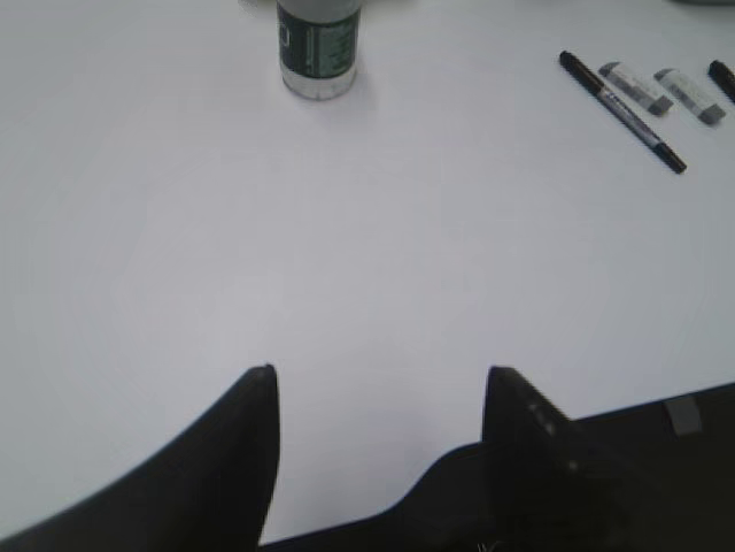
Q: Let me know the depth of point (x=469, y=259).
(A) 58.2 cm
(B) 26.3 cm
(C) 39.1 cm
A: C
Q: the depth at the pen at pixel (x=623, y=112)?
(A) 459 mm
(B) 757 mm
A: A
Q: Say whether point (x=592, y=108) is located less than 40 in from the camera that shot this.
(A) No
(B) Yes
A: B
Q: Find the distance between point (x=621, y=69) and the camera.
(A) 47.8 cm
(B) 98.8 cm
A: A
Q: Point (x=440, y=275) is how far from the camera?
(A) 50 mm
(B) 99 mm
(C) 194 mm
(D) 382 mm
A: D
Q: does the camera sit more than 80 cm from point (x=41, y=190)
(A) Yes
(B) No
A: B
